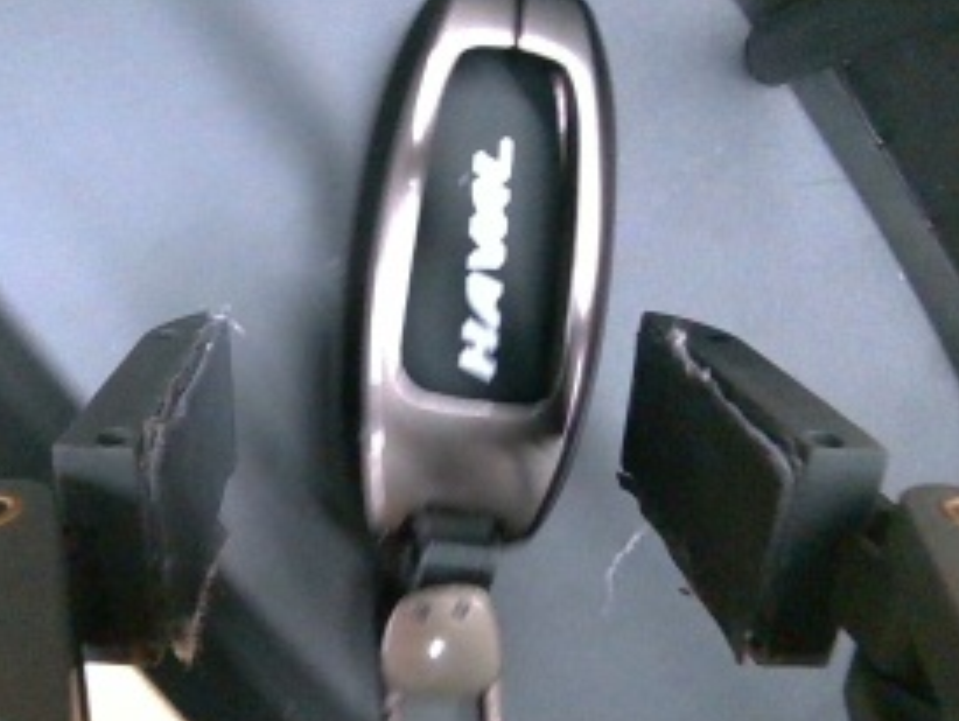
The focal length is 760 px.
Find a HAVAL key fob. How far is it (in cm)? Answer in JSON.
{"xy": [491, 176], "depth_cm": 12.4}
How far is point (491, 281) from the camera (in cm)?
12.5
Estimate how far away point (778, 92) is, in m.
0.15
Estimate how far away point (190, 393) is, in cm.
8.1
